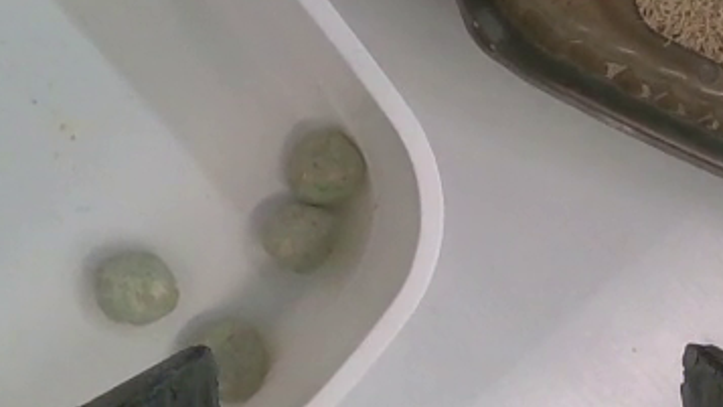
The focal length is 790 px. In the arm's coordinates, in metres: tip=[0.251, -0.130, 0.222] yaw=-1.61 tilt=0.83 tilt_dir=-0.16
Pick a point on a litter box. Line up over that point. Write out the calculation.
Litter box: pixel (69, 51)
Going straight down, the gripper lands at: (403, 301)
Offset right in the picture: about -0.135 m
Offset up in the picture: about 0.100 m
Picture right, in the arm's axes = (cos(yaw), sin(yaw)) = (cos(-1.61), sin(-1.61)) = (-0.039, -0.999)
Picture up, in the arm's axes = (-sin(yaw), cos(yaw)) = (0.999, -0.039)
Move = offset right * picture right + offset up * picture up = -0.135 * (-0.039, -0.999) + 0.100 * (0.999, -0.039) = (0.105, 0.131) m
Goal = tip + move = (0.251, -0.130) + (0.105, 0.131) = (0.356, 0.001) m
Distance to move = sqrt(0.105^2 + 0.131^2) = 0.168 m
Lined up to begin with (within 0.02 m)? 0.168 >= 0.02, so no
